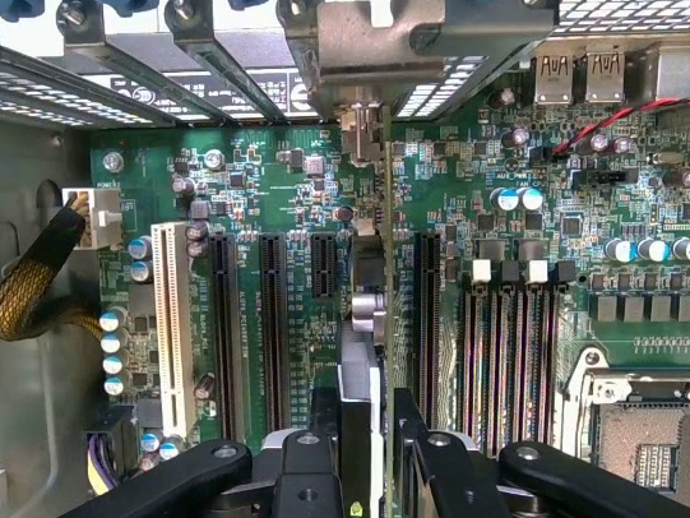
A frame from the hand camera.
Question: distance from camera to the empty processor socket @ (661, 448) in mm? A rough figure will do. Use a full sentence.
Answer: Seen from the camera, the empty processor socket @ (661, 448) lies at a depth of 210 millimetres.

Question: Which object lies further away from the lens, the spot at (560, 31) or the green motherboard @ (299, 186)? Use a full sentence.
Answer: Comparing the green motherboard @ (299, 186) and the spot at (560, 31), the more distant object is the green motherboard @ (299, 186).

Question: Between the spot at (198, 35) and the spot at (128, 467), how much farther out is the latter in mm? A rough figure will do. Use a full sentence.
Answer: From the viewpoint, the spot at (128, 467) is farther than the spot at (198, 35) by approximately 112 millimetres.

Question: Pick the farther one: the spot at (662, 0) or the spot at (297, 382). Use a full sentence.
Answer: Looking at the spot at (662, 0) and the spot at (297, 382), the one further back is the spot at (297, 382).

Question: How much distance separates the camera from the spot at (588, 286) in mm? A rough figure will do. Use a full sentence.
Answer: Relative to the camera, the spot at (588, 286) sits at a depth of 204 millimetres.

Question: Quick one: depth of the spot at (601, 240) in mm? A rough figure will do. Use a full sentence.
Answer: As far as I can tell, the spot at (601, 240) is 201 millimetres from the camera.

